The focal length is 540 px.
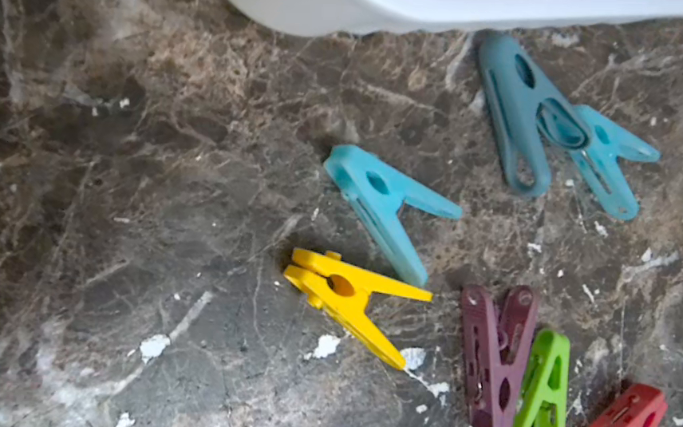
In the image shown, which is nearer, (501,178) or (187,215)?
(187,215)

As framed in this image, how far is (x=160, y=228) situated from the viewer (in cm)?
15.5

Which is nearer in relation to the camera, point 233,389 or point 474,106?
point 233,389

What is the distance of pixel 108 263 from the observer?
0.146m

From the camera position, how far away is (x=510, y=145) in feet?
0.755

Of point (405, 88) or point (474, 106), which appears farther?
point (474, 106)

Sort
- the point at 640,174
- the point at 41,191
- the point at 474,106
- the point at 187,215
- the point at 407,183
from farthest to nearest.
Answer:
the point at 640,174, the point at 474,106, the point at 407,183, the point at 187,215, the point at 41,191

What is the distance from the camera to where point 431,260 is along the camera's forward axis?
22.0 cm

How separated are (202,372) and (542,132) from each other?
16.7 cm

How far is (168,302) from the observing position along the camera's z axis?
158 mm

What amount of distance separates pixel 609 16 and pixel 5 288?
0.172 meters

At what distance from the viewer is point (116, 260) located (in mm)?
148

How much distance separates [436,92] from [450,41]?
19 millimetres

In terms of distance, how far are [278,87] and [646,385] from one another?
0.737 ft

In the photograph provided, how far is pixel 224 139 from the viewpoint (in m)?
0.166

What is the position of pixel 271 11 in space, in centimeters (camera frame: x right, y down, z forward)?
(-2.0, -5.2, 14.8)

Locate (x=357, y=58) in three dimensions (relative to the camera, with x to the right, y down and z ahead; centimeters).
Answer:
(0.3, -5.0, 19.4)

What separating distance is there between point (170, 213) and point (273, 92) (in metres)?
0.051

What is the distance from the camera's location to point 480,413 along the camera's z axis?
9.07 inches

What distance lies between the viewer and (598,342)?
280 mm

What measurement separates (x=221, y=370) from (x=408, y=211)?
8.9 centimetres

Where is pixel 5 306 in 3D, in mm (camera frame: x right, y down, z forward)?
(-92, 24, 130)

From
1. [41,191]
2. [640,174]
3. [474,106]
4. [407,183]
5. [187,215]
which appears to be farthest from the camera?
[640,174]
